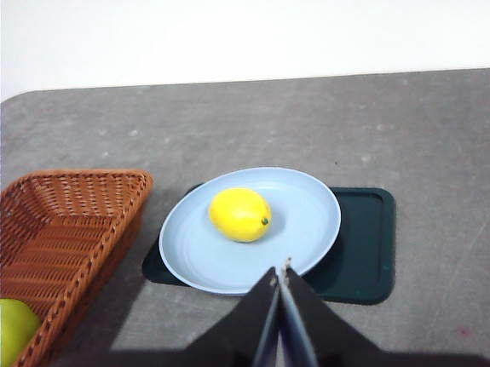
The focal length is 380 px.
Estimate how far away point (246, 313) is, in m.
0.095
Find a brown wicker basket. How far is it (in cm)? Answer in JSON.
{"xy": [71, 221], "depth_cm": 48.9}
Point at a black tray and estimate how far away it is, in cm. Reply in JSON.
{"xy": [354, 272], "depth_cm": 37.5}
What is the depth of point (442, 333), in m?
0.324
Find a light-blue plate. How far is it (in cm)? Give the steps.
Position in the image: (215, 264)
Edge pixels: (162, 258), (335, 200)
Size in pixels = sqrt((335 - 162)^2 + (258 - 200)^2) = 182 px
Physical size ≈ 19.1 cm
Distance from the camera = focal length * physical size / size in pixels = 380 * 19.1 / 182 = 39.9 cm
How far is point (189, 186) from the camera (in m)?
0.529
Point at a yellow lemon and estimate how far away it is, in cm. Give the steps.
Position in the image: (239, 212)
Edge pixels: (219, 192), (262, 235)
Size in pixels = sqrt((262 - 219)^2 + (235 - 192)^2) = 61 px
Physical size ≈ 6.5 cm
Distance from the camera = focal length * physical size / size in pixels = 380 * 6.5 / 61 = 40.5 cm
